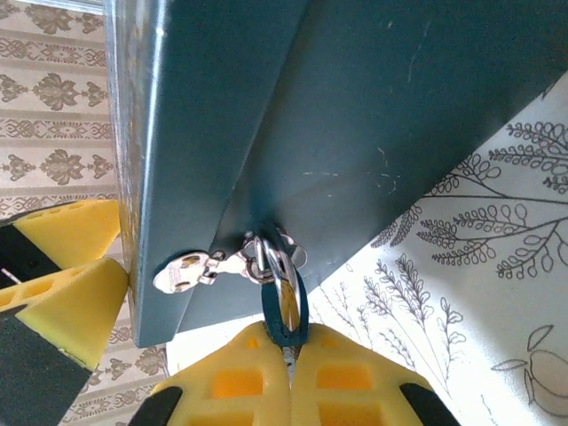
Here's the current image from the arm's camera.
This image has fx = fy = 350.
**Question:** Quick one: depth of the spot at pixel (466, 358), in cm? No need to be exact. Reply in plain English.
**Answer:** Seen from the camera, the spot at pixel (466, 358) lies at a depth of 9 cm.

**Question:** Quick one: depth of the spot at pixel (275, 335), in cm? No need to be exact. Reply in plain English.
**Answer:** Seen from the camera, the spot at pixel (275, 335) lies at a depth of 8 cm.

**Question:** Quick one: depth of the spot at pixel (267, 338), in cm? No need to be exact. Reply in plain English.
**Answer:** Seen from the camera, the spot at pixel (267, 338) lies at a depth of 8 cm.

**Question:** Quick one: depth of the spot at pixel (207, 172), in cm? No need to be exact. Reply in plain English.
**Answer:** Seen from the camera, the spot at pixel (207, 172) lies at a depth of 6 cm.

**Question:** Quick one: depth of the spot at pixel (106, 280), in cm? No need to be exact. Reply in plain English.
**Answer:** Seen from the camera, the spot at pixel (106, 280) lies at a depth of 14 cm.

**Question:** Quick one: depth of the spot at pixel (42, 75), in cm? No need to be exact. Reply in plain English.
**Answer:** Seen from the camera, the spot at pixel (42, 75) lies at a depth of 64 cm.

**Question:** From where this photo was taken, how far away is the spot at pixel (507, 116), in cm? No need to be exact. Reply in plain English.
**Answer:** Relative to the camera, the spot at pixel (507, 116) sits at a depth of 7 cm.

